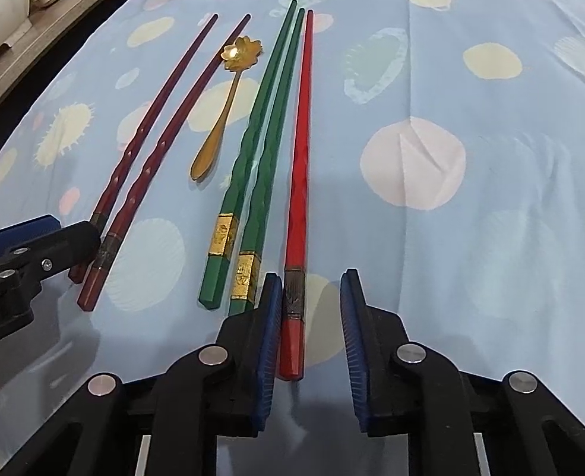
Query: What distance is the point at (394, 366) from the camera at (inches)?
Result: Maybe 3.0 in.
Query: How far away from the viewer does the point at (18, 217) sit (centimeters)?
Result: Maybe 20.8 cm.
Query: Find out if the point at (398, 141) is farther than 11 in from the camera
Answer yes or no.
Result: No.
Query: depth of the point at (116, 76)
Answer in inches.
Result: 10.3 in from the camera.
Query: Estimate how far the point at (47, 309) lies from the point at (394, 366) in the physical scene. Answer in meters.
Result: They're about 0.173 m apart.
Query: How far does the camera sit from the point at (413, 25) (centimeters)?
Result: It's 19.5 cm away.
